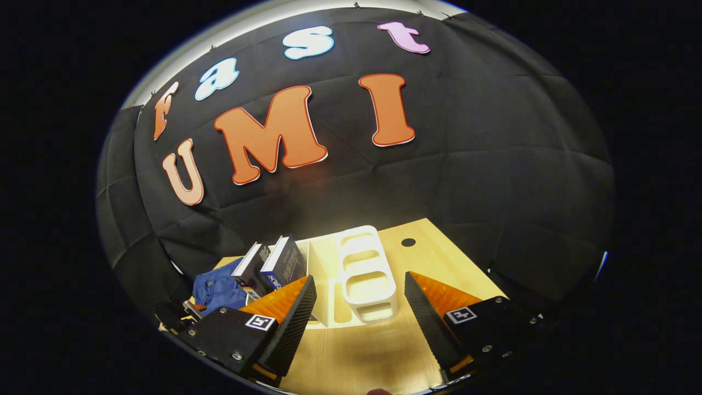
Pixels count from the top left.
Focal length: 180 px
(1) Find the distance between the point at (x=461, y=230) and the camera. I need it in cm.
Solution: around 83.4 cm
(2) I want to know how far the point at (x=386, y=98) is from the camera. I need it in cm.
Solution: around 54.5 cm
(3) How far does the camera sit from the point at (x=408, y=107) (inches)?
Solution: around 22.6 in
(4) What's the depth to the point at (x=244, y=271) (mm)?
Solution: around 290 mm
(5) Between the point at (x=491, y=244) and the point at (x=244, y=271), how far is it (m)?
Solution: around 1.237 m
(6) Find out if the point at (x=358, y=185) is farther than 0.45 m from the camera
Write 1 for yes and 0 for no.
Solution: 1
